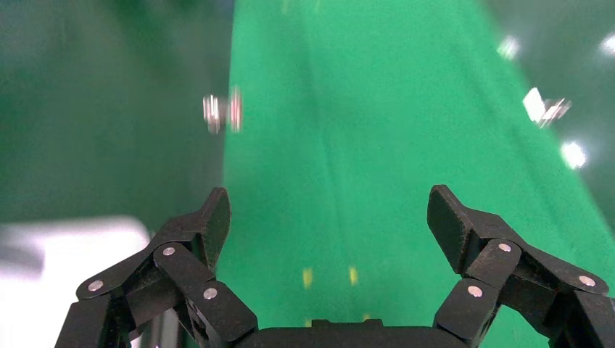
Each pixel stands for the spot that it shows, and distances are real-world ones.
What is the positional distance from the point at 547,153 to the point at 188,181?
57.6 centimetres

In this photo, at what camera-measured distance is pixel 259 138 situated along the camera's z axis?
1.742 ft

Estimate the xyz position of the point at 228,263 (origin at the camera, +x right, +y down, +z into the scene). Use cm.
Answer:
(-11.3, 12.0, 44.0)

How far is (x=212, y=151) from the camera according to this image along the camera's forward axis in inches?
20.67

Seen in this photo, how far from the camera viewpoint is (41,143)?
1.806 ft

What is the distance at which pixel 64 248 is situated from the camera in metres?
0.463

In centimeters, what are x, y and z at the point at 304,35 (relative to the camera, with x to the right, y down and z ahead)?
(-0.9, -28.7, 63.6)

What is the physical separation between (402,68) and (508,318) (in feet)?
1.441

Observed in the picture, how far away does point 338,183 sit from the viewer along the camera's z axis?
1.609 ft

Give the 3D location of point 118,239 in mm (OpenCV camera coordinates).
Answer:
(-283, 92, 465)

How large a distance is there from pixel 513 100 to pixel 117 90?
726mm

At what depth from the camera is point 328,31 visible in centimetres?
64.1

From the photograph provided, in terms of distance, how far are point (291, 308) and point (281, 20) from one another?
55.6 cm

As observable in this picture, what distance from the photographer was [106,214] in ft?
1.588

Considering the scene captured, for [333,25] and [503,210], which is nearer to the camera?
[503,210]

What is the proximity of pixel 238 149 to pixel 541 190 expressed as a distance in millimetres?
475

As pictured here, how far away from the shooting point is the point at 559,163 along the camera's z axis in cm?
49.5

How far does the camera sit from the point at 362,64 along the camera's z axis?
0.599 metres

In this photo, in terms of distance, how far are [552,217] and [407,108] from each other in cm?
27.4

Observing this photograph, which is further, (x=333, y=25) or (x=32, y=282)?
(x=333, y=25)
